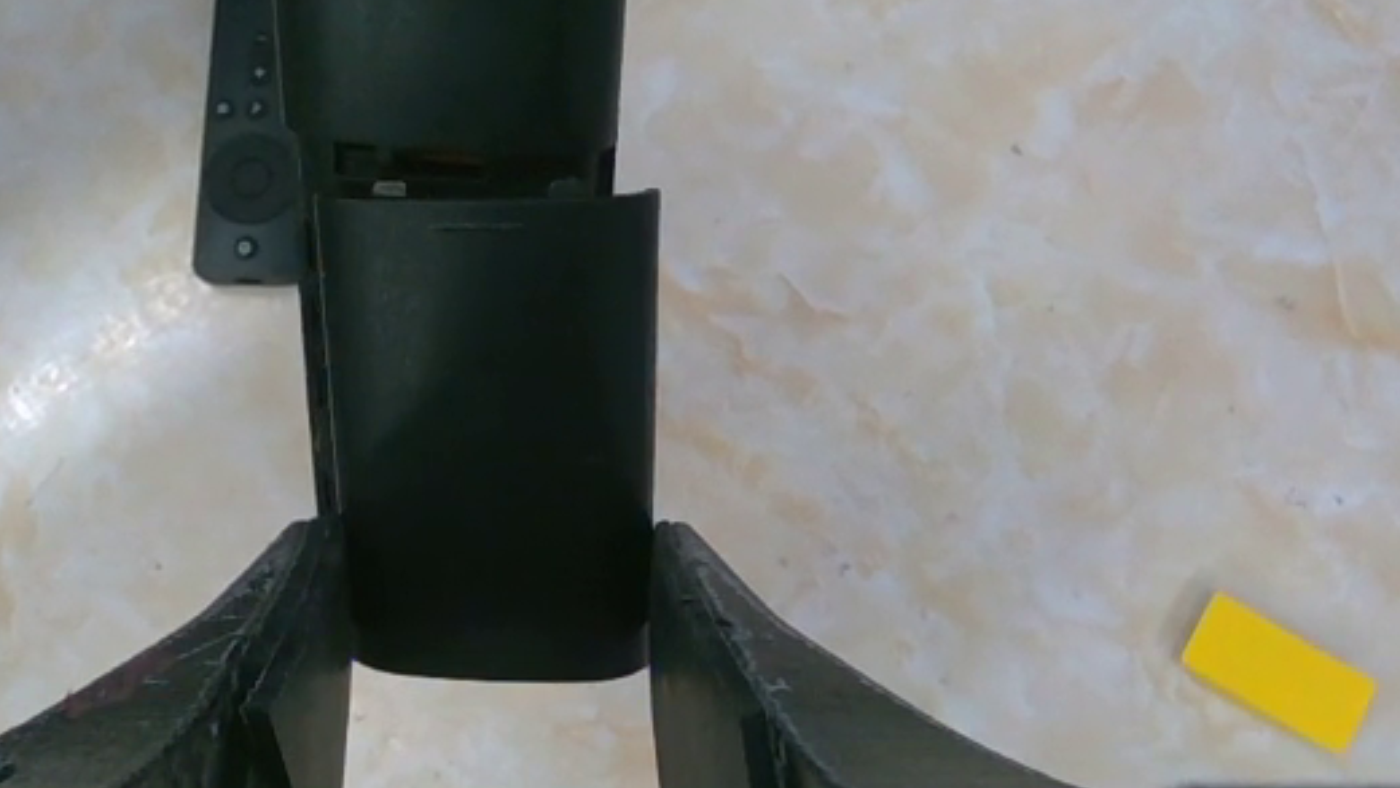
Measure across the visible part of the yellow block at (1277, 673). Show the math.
Physical span ≈ 5.4 cm
Edges: (1196, 627), (1361, 722)
Apparent span = √((1361 - 1196)² + (722 - 627)²) = 190 px
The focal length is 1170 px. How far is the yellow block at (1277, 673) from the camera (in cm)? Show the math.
Distance from the camera = focal length × physical span / apparent span = 1170 × 5.4 / 190 = 33.3 cm
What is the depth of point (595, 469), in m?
0.134
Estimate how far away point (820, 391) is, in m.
0.385
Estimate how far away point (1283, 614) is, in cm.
36.6
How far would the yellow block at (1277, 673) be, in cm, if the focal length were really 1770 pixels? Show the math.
Distance from the camera = focal length × physical span / apparent span = 1770 × 5.4 / 190 = 50.3 cm
